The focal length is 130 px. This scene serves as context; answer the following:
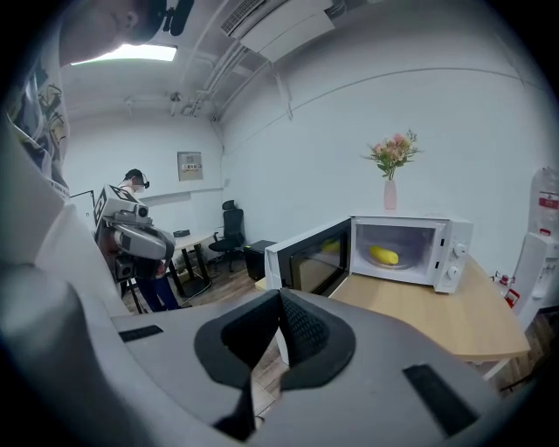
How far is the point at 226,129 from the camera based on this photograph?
2.23 metres

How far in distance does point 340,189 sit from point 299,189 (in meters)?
0.47

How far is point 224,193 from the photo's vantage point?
2624 mm

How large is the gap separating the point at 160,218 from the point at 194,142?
60.41 inches

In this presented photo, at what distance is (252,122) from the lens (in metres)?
1.74

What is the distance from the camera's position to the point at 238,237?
7.573 feet

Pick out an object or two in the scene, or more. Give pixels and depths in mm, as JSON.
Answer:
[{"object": "corn", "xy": [384, 256], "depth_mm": 429}]

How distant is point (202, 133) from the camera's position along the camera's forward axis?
6.893 ft

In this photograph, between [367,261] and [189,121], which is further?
[189,121]

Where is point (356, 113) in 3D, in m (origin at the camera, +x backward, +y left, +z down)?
(-0.893, -0.692, -0.991)

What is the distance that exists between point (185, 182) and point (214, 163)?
0.70 metres

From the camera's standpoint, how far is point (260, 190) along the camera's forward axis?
189.7cm

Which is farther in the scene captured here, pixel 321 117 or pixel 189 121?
pixel 189 121

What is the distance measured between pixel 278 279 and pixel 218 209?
263.7 cm

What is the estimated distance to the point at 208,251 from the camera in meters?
2.32

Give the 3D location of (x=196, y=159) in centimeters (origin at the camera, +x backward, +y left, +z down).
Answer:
(-211.2, 159.9, -121.1)

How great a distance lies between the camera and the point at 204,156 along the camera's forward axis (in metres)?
2.22

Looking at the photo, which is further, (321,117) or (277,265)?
(321,117)
